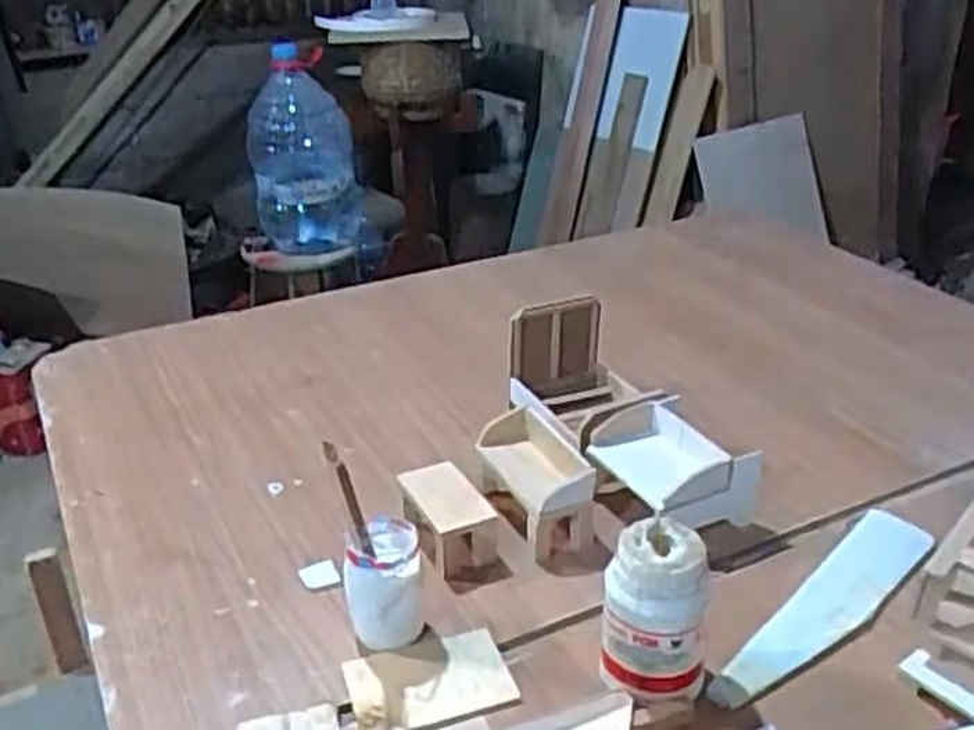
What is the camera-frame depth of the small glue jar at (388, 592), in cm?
79.2
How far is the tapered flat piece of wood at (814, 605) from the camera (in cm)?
82.6
